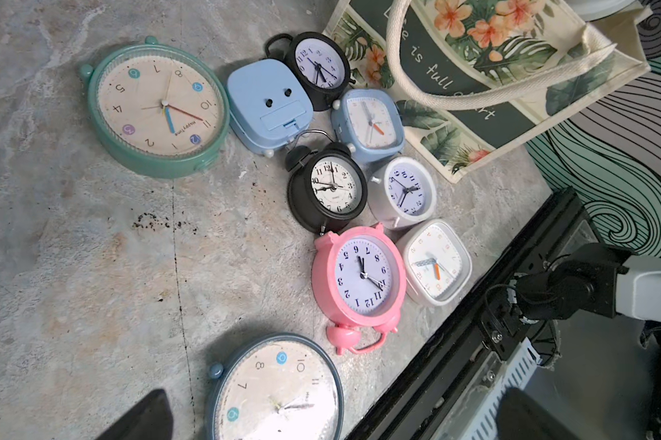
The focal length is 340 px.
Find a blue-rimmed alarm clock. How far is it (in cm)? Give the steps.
Position in the image: (366, 121)
Opposite edges: (351, 89), (382, 158)
Size in pixels = √((382 − 351)² + (158 − 89)²) = 76 px
Actual size ≈ 9.7 cm
Depth = focal length × actual size ÷ size in pixels = 340 × 9.7 ÷ 76 = 43.4 cm
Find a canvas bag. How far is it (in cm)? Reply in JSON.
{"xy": [503, 65], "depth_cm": 36.5}
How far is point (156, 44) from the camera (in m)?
0.341
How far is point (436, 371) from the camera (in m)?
0.426
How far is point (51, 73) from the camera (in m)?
0.327
